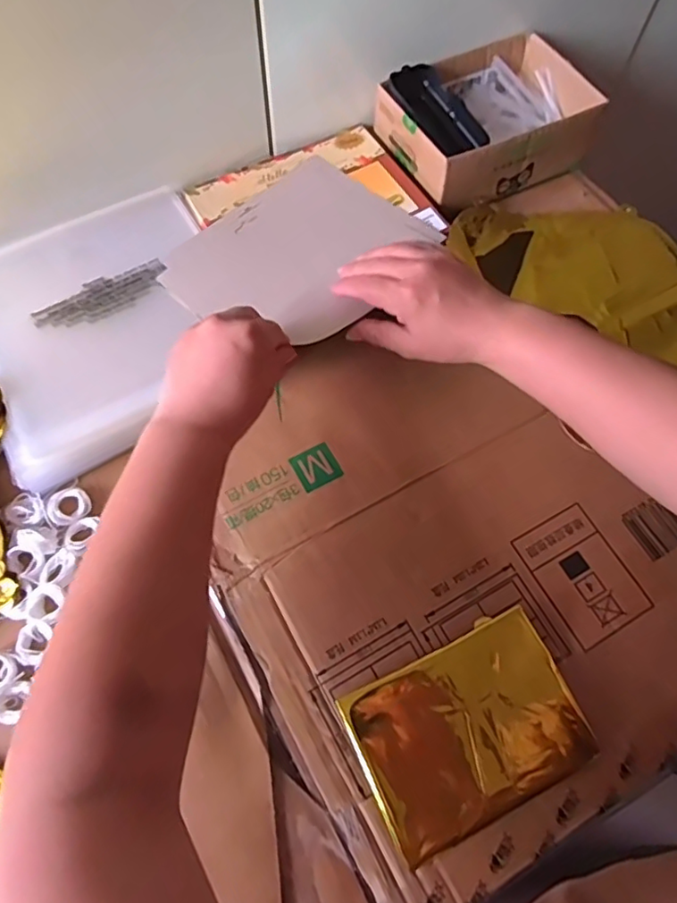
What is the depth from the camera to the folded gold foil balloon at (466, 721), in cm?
38.4
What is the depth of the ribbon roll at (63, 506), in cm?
43.6
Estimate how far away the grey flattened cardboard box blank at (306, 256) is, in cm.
51.2
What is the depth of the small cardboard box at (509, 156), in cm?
58.4
